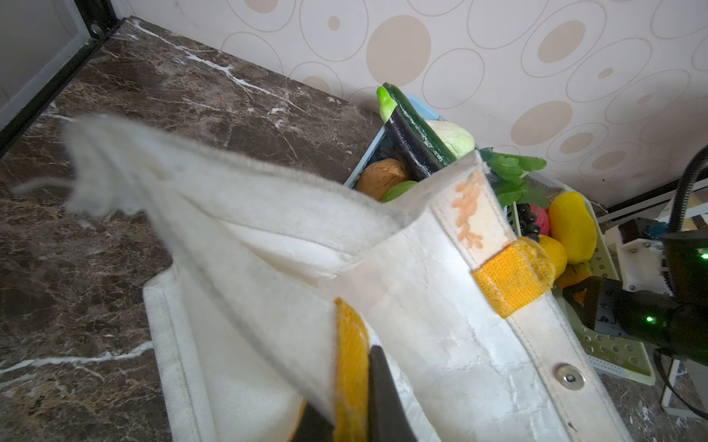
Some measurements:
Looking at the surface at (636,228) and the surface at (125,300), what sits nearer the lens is the surface at (125,300).
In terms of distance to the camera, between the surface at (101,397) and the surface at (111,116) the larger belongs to the surface at (111,116).
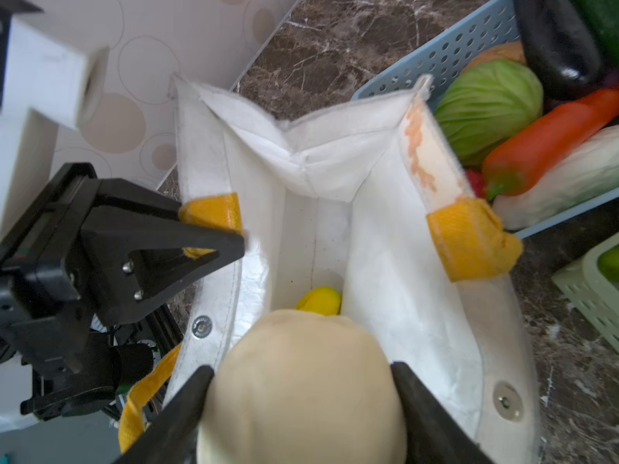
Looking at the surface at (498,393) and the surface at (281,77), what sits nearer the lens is the surface at (498,393).
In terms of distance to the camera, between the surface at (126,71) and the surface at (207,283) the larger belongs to the surface at (126,71).
